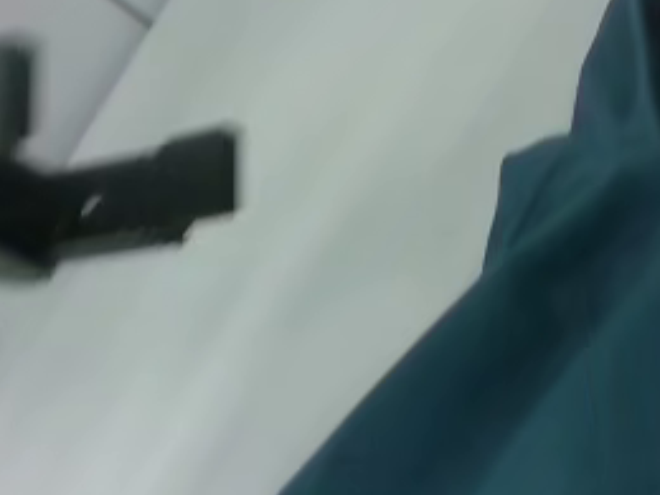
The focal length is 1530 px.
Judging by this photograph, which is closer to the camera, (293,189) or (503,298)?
(503,298)

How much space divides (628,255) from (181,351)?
0.26 metres

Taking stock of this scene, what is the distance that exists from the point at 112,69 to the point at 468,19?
1.152ft

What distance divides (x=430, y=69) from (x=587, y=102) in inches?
5.27

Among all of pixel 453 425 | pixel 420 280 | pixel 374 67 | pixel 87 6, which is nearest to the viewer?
pixel 453 425

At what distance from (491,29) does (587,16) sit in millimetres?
53

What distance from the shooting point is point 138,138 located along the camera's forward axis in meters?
0.77

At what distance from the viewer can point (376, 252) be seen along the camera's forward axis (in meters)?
0.51

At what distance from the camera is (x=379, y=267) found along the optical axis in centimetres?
50.3

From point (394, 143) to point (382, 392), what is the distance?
15.5 centimetres

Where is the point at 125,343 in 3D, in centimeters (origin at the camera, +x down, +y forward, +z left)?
(4.0, 64.1, 8.6)

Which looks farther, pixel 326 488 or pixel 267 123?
pixel 267 123

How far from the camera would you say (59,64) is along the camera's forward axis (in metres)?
0.84

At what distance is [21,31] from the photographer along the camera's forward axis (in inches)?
32.75

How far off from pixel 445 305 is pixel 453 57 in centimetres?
11.7

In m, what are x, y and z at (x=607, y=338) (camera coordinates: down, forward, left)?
(0.021, 0.356, -0.064)

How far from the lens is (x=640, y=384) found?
344 mm

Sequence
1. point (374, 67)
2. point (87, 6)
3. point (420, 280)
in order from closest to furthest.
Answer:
1. point (420, 280)
2. point (374, 67)
3. point (87, 6)

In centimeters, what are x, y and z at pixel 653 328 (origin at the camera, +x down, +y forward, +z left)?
(1.8, 34.9, -7.3)

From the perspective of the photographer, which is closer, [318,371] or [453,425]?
[453,425]

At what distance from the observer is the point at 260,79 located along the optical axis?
675 mm

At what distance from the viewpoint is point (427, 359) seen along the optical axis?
0.40m

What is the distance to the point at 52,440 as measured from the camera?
65.0 cm
